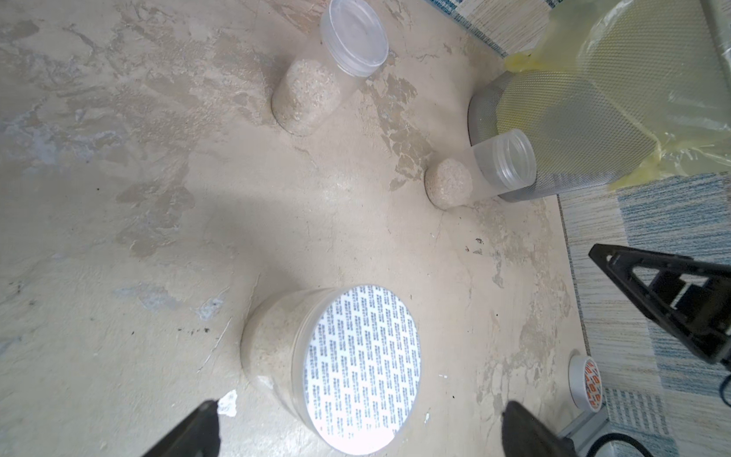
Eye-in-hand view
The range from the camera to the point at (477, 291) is 16.7in.
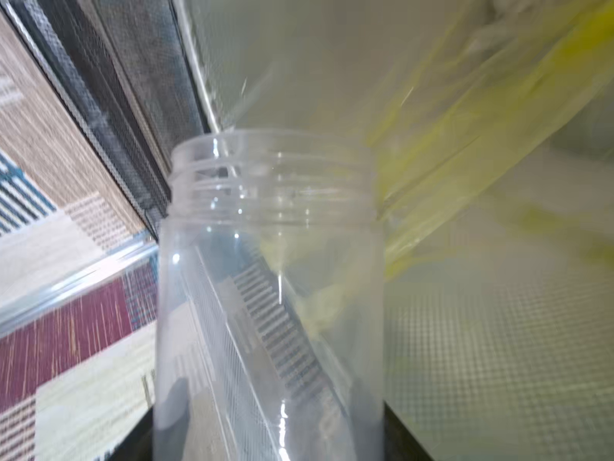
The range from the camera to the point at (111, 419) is 13.8in.
